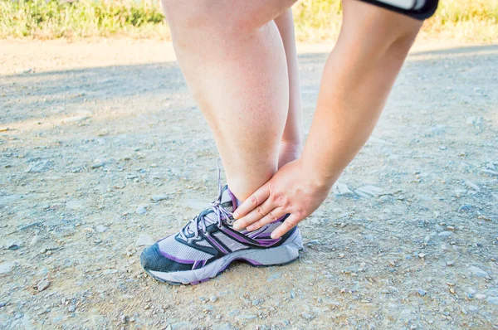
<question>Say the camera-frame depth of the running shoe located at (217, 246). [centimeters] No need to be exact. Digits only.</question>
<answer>113</answer>
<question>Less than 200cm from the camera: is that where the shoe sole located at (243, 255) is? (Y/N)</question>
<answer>Y.</answer>
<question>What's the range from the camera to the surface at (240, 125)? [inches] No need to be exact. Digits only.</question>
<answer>38</answer>
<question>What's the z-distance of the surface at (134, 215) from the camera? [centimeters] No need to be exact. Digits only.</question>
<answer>131</answer>
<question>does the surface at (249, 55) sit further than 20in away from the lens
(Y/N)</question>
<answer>Y.</answer>
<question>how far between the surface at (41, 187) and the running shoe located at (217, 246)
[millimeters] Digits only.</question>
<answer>476</answer>
